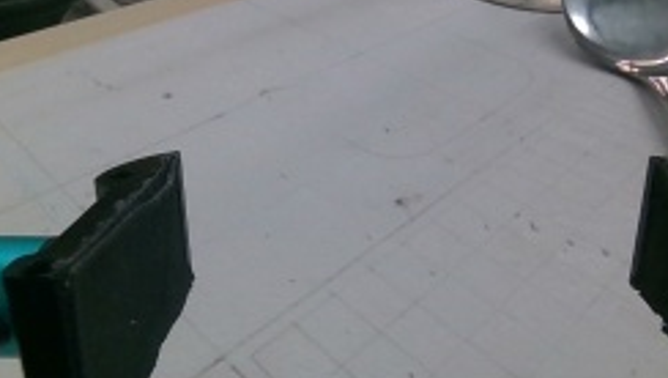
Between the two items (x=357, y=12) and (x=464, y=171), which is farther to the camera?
(x=357, y=12)

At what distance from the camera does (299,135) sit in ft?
1.022

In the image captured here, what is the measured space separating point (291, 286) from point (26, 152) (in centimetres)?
16.0

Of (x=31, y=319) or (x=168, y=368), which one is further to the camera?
(x=168, y=368)

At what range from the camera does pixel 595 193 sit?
0.277 metres

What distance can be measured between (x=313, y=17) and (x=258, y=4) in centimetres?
4.9

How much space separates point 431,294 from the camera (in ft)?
0.752

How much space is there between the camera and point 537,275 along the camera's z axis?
0.778 feet

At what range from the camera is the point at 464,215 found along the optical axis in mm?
265

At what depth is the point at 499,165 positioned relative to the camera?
0.294 metres

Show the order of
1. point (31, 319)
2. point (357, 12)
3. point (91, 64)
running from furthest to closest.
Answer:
point (357, 12)
point (91, 64)
point (31, 319)

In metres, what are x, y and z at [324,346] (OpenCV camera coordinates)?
(-0.003, 0.055, 0.211)

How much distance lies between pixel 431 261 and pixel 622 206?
100 millimetres

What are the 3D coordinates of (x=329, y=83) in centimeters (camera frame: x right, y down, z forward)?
(-0.2, -6.4, 35.5)

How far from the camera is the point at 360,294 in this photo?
9.02 inches

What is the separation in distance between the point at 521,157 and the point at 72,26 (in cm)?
31.4

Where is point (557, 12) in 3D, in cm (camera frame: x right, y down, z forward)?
(17.3, -13.7, 44.7)

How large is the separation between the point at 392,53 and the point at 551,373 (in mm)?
242

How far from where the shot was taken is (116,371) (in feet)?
0.248

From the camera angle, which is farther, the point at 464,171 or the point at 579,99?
the point at 579,99

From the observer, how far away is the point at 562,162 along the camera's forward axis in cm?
29.6

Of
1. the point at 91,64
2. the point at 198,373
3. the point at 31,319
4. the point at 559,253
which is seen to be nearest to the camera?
the point at 31,319

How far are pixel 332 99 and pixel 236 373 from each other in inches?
7.13
